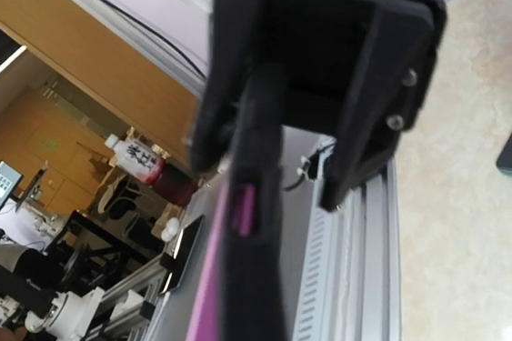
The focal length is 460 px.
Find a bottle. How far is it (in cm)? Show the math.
Pixel: (139, 161)
Edges: (140, 181), (158, 155)
Size in pixels = √((158 - 140)² + (181 - 155)²) = 32 px
True size ≈ 7.1 cm
Distance from the camera = focal length × true size / size in pixels = 460 × 7.1 / 32 = 102.1 cm
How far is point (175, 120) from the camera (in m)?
1.758
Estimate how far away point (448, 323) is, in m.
0.311
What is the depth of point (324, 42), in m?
0.185
